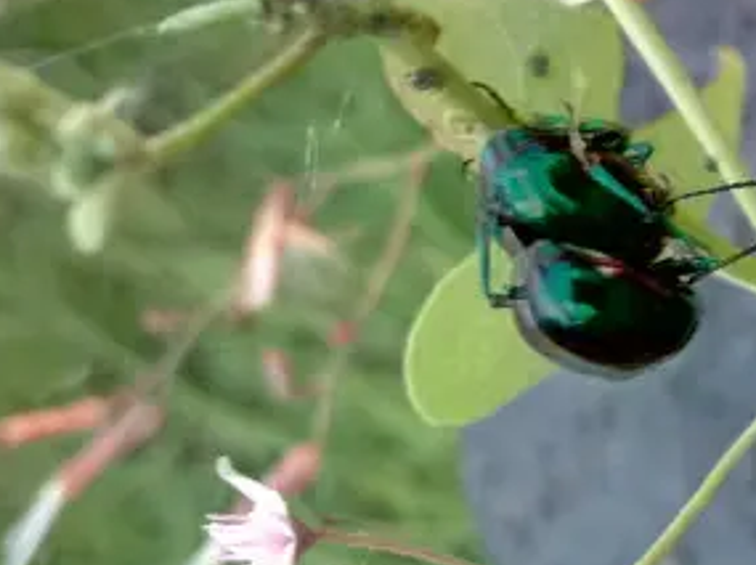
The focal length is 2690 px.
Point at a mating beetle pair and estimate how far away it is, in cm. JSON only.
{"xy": [590, 245], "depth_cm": 15.8}
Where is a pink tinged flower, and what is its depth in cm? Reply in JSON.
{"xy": [255, 550], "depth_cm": 14.9}
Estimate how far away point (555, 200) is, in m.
0.157
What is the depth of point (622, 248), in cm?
15.9
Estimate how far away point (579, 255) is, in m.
0.157
